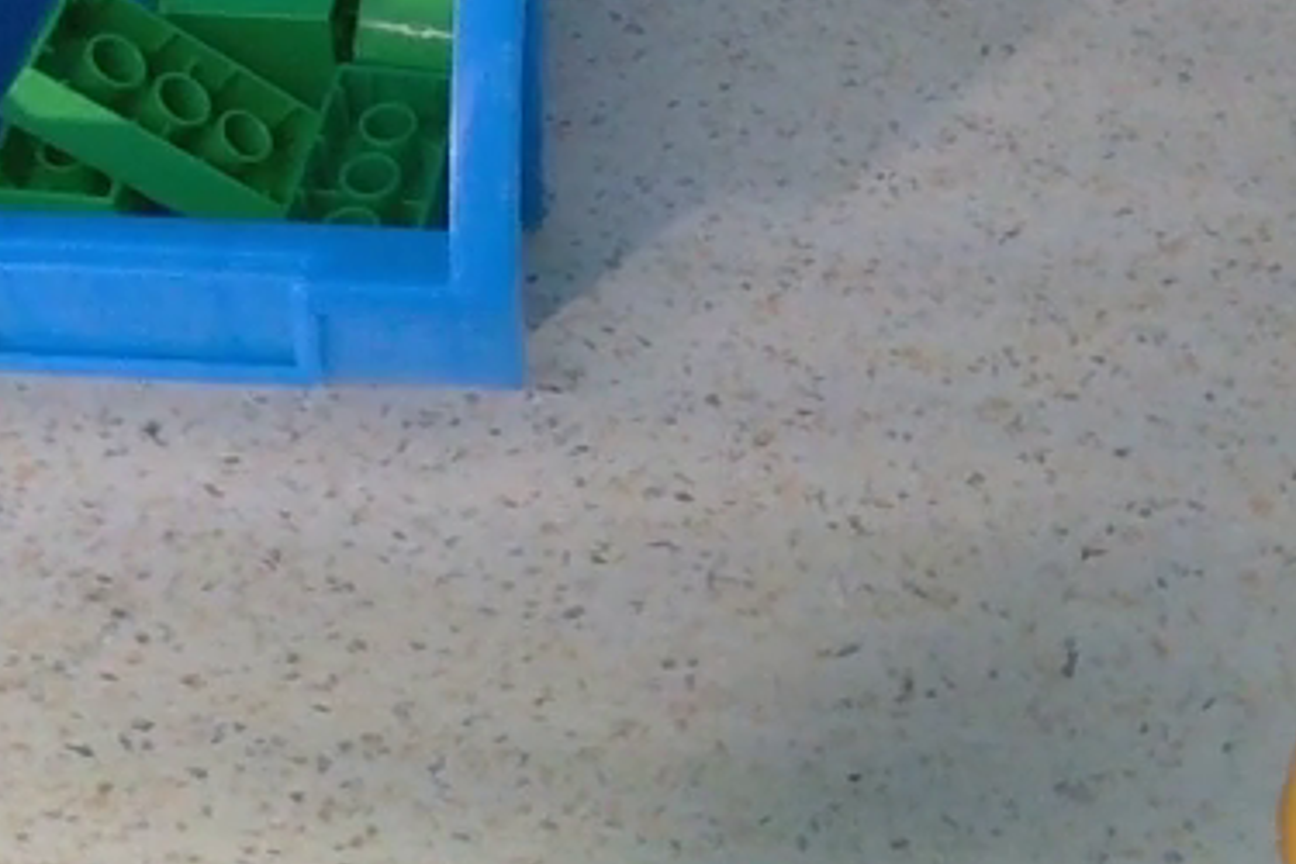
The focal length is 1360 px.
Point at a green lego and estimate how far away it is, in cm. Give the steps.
Position in the image: (119, 88)
Opposite edges: (37, 42), (295, 189)
Apparent size = √((295 − 37)² + (189 − 42)²) = 297 px
Real size ≈ 6.3 cm
Depth = focal length × real size / apparent size = 1360 × 6.3 / 297 = 28.8 cm
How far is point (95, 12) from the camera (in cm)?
30.0
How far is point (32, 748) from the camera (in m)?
0.246
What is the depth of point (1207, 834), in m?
0.238
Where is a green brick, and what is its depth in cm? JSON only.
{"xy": [402, 25], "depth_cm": 32.5}
